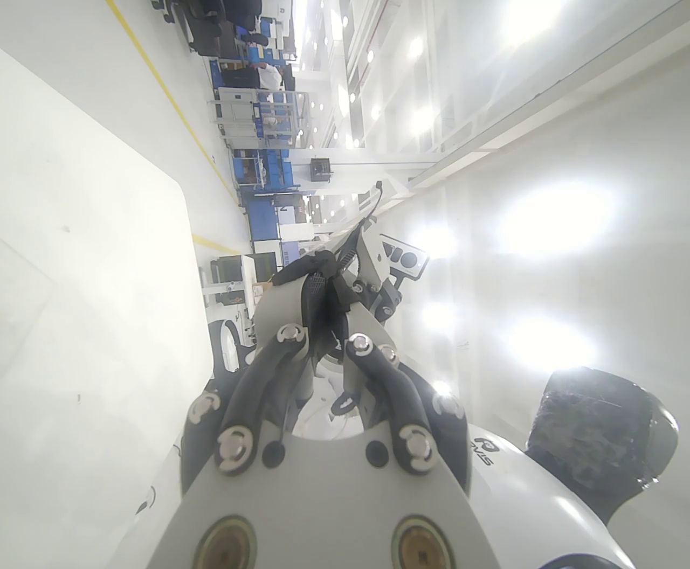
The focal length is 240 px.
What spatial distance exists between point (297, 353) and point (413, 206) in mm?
5797

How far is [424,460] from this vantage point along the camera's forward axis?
6.3 centimetres

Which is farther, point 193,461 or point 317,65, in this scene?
point 317,65

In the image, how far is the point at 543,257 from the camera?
2671mm

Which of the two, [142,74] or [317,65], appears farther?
[317,65]

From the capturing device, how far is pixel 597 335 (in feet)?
7.307

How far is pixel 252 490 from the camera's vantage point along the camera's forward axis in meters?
0.059

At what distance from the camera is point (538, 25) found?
90.76 inches

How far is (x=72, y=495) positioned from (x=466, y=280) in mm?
4490

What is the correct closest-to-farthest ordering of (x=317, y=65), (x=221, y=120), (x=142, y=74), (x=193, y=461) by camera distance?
(x=193, y=461) < (x=142, y=74) < (x=221, y=120) < (x=317, y=65)

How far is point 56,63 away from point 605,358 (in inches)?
164.61

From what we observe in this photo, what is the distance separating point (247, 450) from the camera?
6.5cm

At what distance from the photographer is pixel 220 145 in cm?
478.1

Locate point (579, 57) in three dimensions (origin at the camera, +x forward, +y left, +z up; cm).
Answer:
(197.8, -203.9, 185.3)

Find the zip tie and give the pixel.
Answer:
(379,187)

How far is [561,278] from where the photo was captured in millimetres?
2513

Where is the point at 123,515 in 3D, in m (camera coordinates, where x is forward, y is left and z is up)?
(0.272, 0.236, -0.263)

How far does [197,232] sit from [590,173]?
156.46 inches
